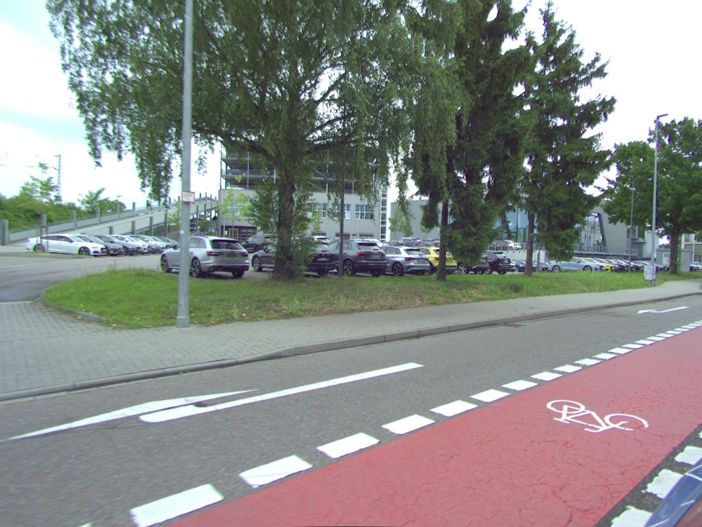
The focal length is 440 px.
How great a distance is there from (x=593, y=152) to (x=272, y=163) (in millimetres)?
14850

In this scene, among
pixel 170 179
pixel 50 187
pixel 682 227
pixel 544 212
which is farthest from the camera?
pixel 682 227

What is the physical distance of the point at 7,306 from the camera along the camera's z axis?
9.70m

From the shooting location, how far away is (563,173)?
21.1m

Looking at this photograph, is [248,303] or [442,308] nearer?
[248,303]

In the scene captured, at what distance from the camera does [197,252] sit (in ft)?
49.2

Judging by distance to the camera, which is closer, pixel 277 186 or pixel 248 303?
pixel 248 303

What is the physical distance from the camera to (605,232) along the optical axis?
77.2 metres

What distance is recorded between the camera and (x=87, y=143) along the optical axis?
1122 centimetres

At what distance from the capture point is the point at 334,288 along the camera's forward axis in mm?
12557

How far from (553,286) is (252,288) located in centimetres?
1336

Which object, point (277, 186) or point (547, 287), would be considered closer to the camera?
point (277, 186)

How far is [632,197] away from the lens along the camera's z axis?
137 feet

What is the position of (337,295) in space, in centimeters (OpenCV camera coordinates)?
(-37, 82, 1168)

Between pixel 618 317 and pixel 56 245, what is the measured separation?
31968 mm

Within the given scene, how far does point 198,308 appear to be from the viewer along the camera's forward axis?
30.0ft

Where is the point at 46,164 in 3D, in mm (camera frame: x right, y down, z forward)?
(-19732, -6204, 28068)

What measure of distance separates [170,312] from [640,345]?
897 cm

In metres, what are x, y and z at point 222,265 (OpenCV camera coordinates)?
(-4.36, 0.06, 14.71)

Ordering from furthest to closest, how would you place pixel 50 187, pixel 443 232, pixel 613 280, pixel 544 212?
pixel 50 187
pixel 613 280
pixel 544 212
pixel 443 232

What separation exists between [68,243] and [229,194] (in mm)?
11185

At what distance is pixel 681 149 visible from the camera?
123 feet

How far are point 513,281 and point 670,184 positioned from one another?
26.4 metres
